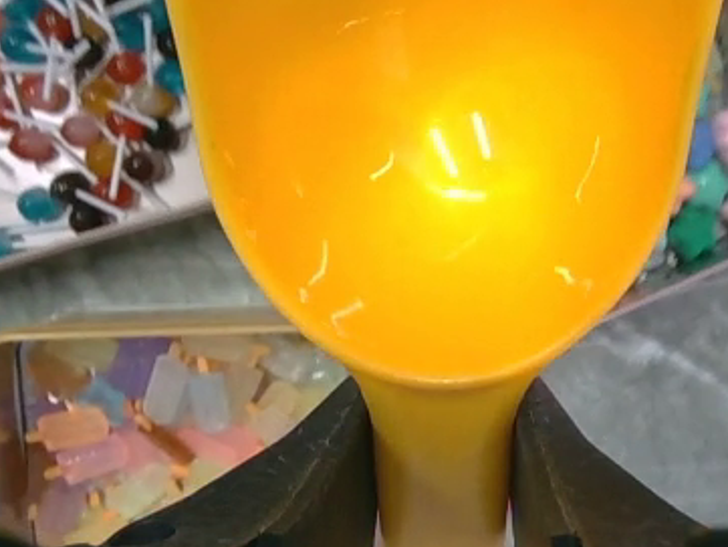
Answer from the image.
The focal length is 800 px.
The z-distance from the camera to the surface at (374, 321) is 102mm.
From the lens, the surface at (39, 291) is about 362mm away.
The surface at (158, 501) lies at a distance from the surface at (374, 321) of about 287mm.
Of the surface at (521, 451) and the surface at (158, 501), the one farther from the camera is the surface at (158, 501).
